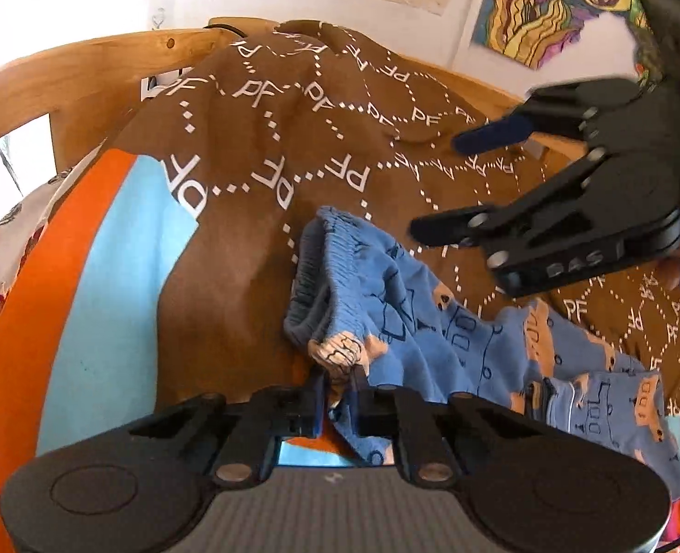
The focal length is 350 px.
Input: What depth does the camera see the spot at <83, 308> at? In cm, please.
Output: About 9.0 cm.
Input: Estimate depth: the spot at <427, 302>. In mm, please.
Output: About 235 mm.
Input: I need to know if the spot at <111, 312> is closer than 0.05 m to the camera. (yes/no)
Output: No.
